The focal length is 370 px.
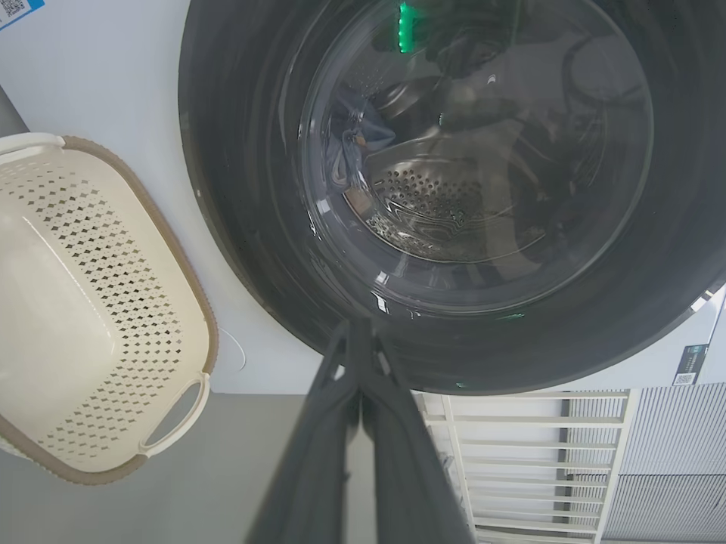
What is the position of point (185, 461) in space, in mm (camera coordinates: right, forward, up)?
(-259, 547, -278)

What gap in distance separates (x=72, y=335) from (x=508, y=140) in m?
0.508

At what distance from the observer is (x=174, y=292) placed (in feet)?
1.437

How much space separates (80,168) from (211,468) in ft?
1.585

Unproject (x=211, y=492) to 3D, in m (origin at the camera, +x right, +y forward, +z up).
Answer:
(-0.238, 0.586, -0.347)

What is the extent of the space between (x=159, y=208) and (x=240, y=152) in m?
0.148

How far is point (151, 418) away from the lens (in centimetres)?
39.2

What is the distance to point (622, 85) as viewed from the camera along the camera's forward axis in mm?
258

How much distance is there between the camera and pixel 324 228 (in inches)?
15.10

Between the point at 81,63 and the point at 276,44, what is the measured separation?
0.201 meters

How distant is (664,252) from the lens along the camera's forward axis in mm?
293

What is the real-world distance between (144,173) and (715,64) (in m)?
0.476

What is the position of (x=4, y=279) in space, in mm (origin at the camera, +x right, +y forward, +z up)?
(-359, 363, -7)

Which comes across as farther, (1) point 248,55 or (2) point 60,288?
(2) point 60,288

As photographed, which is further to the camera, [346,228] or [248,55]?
[346,228]

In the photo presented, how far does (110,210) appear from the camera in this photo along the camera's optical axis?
38.5 cm

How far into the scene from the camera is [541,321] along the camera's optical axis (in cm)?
36.0

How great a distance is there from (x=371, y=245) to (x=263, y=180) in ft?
0.443

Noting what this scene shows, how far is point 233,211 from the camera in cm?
33.6

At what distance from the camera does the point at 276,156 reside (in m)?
0.317
